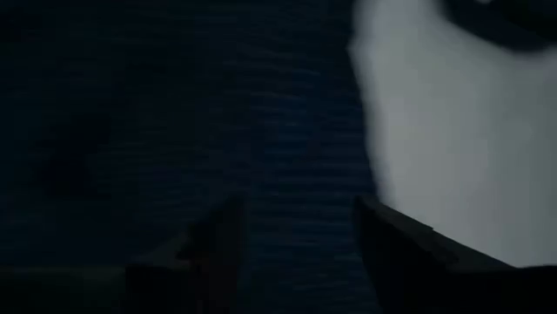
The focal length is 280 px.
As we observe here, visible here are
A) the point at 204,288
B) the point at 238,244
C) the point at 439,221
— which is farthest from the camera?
the point at 439,221

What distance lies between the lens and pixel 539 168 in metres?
0.324

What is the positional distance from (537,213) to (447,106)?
16.0 centimetres

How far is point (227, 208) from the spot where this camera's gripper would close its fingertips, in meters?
0.033

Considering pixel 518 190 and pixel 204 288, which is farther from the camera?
pixel 518 190

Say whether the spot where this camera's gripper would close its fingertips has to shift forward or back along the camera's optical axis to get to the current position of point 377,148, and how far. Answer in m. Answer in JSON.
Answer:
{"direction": "forward", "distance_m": 0.174}

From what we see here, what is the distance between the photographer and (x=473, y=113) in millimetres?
317

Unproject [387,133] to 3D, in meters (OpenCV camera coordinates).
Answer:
(0.112, -0.027, 0.295)

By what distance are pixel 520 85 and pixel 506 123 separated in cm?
5.3

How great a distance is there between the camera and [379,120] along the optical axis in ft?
0.968

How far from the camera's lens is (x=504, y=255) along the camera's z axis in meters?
0.305

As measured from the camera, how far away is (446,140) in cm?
30.9

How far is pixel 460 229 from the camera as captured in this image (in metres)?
0.299

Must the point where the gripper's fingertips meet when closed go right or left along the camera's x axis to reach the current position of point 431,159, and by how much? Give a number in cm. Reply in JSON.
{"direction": "right", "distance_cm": 15.2}

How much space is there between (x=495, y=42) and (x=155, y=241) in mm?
418

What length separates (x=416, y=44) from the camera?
31.4 cm

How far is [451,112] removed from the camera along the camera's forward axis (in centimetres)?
31.3

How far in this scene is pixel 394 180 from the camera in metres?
0.290

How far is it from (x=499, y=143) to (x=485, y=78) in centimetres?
7.7

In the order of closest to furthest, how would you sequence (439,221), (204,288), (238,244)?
1. (204,288)
2. (238,244)
3. (439,221)

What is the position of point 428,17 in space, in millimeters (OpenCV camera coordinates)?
(170, -163, 322)

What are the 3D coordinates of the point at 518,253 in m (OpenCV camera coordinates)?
(0.262, 0.103, 0.308)

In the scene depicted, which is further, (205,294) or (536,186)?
(536,186)

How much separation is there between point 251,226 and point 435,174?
8.05 inches

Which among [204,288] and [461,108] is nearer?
[204,288]

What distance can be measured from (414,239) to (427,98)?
0.941 feet

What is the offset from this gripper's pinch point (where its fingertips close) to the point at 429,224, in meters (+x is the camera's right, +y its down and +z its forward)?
(0.145, 0.048, 0.182)
